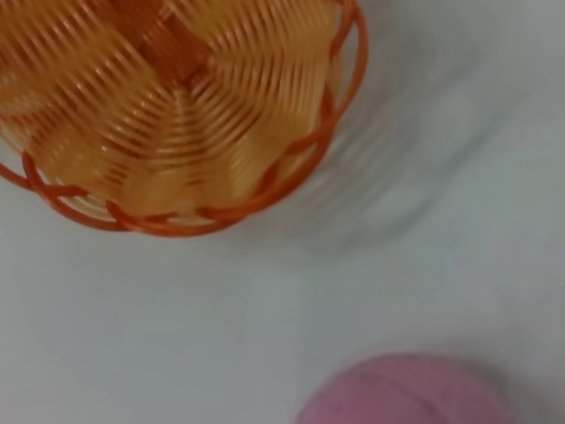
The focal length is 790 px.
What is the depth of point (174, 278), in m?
0.244
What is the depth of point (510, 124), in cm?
23.2
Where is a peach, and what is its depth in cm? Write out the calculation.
Position in the image: (406, 414)
Edge pixels: (304, 409), (509, 409)
Size in pixels = 509 - 304 = 205 px
True size ≈ 5.2 cm
Depth = focal length × true size / size in pixels = 790 × 5.2 / 205 = 20.0 cm
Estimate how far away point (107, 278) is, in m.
0.248
